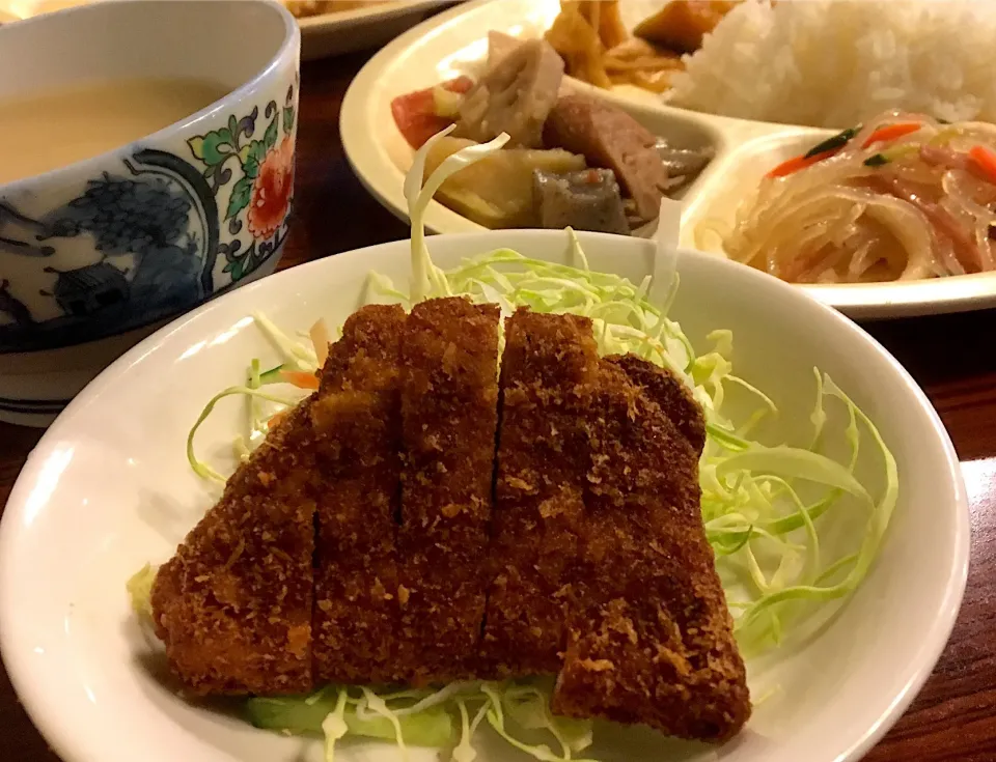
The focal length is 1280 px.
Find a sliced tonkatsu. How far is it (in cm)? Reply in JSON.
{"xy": [468, 530], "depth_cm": 25.6}
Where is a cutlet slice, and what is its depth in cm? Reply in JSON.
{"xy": [445, 484], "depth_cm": 25.7}
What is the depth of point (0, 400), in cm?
33.4
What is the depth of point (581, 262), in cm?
33.9
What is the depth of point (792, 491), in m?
0.292
